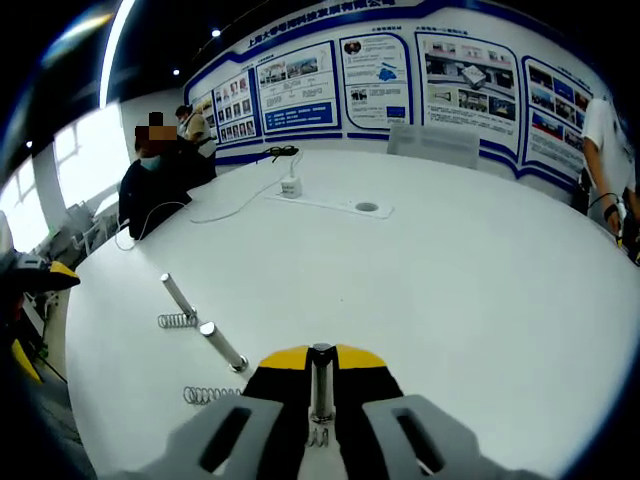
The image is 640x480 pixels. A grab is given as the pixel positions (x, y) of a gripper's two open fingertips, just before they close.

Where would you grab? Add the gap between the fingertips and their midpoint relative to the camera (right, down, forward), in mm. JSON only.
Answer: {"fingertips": [[209, 362], [241, 336]], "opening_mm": 34, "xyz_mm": [-75, 79, 135]}

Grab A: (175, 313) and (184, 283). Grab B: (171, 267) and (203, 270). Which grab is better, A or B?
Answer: A

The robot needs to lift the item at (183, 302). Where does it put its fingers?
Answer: [[174, 309], [182, 287]]

